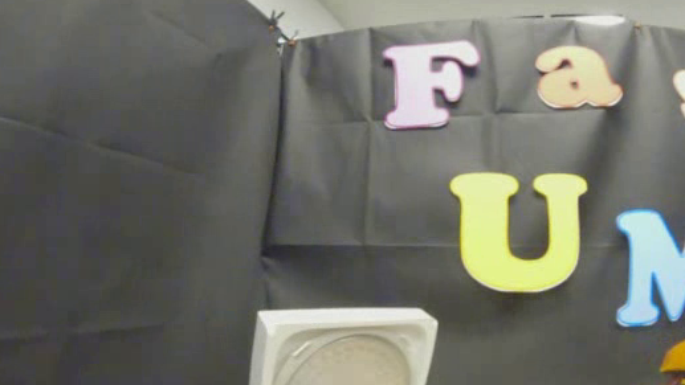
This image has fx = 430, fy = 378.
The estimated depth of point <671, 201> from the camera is 0.851 metres.
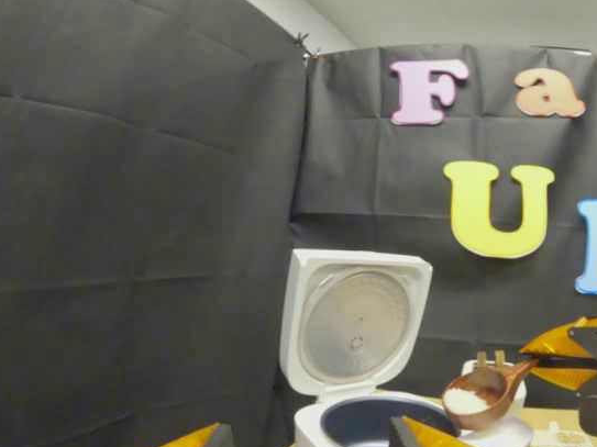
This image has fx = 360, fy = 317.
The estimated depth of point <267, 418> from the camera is 1.037 metres.
